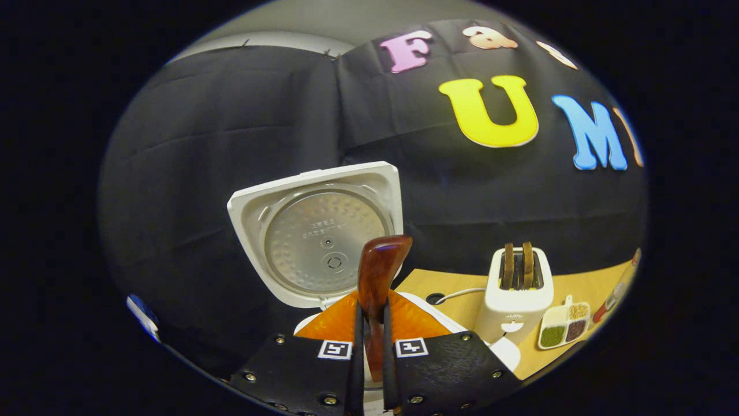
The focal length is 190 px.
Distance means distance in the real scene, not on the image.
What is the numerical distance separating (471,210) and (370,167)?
48.4 centimetres

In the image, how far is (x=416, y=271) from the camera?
2.053ft

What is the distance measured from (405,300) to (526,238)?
2.048ft

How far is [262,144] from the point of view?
2.105 ft

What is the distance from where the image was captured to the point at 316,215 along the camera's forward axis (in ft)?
0.772

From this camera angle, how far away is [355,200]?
0.252 m

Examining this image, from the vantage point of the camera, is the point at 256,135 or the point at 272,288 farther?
the point at 256,135

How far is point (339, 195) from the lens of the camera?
24.0 cm

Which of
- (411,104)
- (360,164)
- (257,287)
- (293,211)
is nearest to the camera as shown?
(293,211)

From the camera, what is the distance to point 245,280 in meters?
0.667

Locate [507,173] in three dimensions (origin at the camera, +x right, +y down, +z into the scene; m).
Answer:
(0.447, -0.140, 0.471)

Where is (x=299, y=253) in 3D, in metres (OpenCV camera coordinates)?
(-0.098, 0.066, 0.237)

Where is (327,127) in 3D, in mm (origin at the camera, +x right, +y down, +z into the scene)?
(-208, -458, 808)

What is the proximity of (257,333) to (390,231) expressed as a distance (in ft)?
3.025

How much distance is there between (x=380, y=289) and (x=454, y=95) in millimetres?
703

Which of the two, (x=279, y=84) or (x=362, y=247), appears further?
(x=279, y=84)

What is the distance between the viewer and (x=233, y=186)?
23.50 inches

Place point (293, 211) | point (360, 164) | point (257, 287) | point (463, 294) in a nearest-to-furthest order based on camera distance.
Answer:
1. point (293, 211)
2. point (360, 164)
3. point (463, 294)
4. point (257, 287)

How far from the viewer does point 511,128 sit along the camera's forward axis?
16.38 inches

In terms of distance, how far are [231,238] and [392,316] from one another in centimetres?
89.2

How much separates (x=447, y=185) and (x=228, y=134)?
898 mm

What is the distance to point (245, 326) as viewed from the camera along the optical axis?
1.831 feet

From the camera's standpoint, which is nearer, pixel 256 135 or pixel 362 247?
pixel 362 247
